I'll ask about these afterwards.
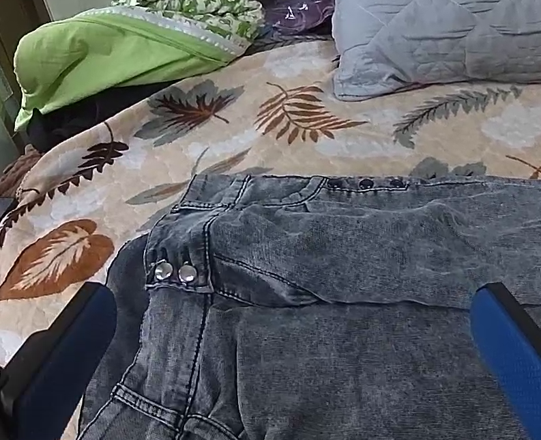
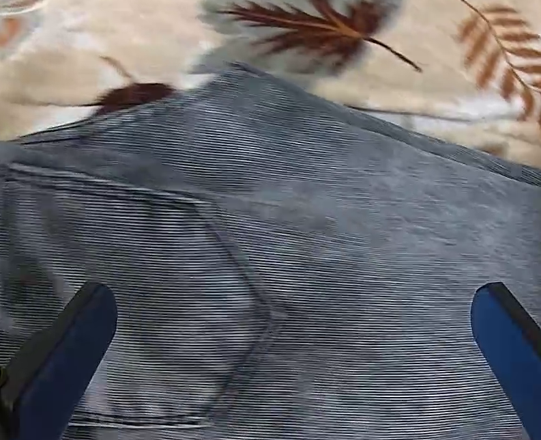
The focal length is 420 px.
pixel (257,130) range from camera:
21 cm
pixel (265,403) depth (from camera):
17 cm
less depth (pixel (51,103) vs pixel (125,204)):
pixel (125,204)
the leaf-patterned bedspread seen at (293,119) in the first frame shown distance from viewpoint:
56 cm
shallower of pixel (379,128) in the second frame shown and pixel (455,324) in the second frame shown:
pixel (455,324) in the second frame shown
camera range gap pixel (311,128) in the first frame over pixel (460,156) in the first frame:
9 cm
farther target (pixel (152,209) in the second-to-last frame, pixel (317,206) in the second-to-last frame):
pixel (152,209) in the second-to-last frame
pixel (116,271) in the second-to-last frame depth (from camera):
38 cm
